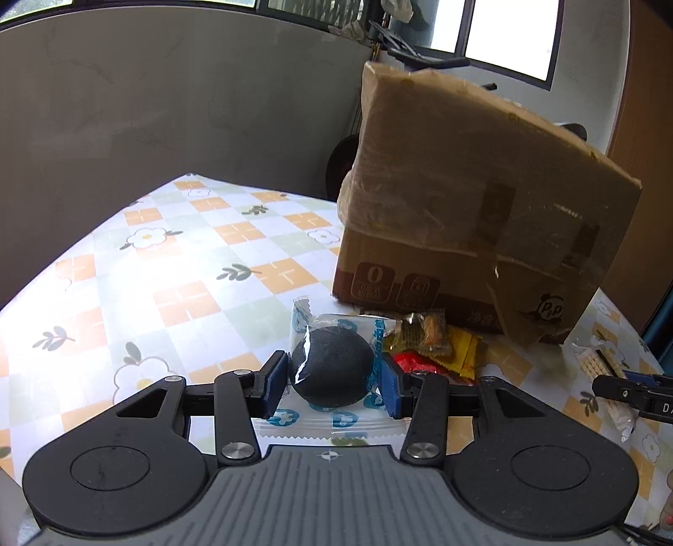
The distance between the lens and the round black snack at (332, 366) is 12.5 cm.
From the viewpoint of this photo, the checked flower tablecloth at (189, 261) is 32.0 cm away.
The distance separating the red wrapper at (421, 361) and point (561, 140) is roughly 22.1 cm.
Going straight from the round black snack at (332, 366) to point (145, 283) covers 24.5 cm.
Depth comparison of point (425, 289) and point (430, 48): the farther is point (430, 48).
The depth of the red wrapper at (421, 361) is 24.7 cm.
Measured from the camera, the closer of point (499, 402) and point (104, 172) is point (499, 402).
